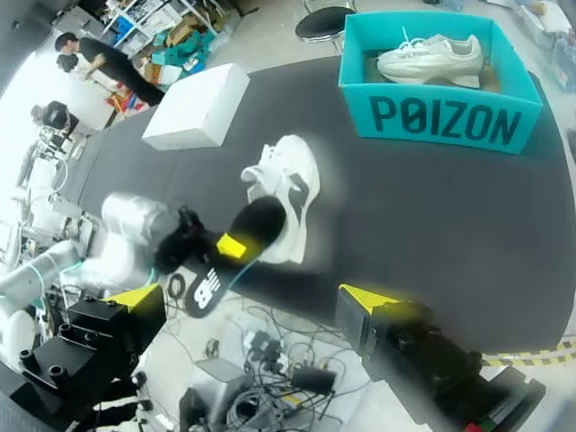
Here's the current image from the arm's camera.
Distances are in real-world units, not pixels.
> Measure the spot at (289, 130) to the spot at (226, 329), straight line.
1138 mm
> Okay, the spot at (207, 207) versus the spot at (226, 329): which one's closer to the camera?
the spot at (207, 207)
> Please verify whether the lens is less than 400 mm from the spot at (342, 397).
no
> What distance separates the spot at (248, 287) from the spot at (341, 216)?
249 mm
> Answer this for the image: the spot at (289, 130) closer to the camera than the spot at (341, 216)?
no
